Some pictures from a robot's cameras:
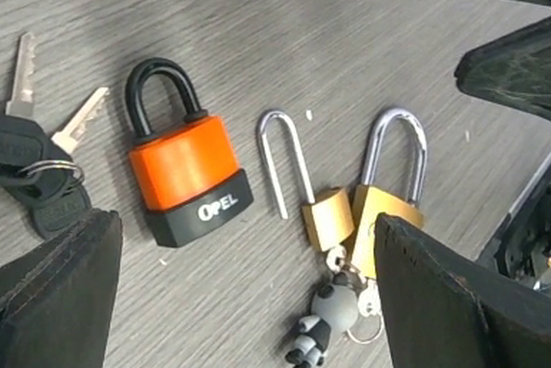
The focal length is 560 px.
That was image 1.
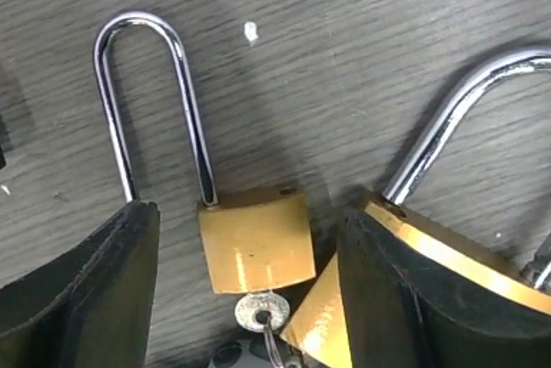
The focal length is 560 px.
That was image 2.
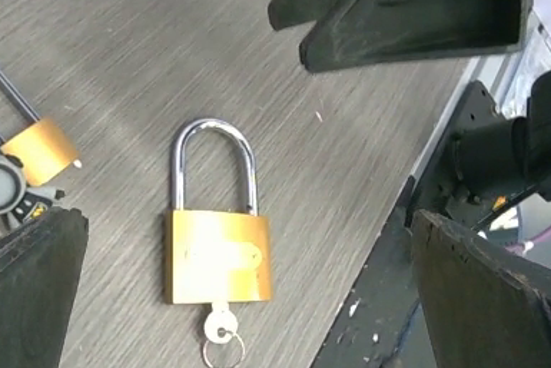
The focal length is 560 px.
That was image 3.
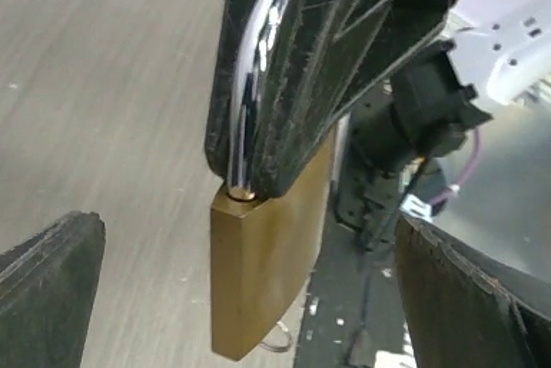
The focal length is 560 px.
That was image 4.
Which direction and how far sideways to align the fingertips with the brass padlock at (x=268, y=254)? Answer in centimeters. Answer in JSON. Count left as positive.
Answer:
{"left_cm": -0.5}
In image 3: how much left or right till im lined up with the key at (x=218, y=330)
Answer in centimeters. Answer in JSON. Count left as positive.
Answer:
{"left_cm": 2.0}
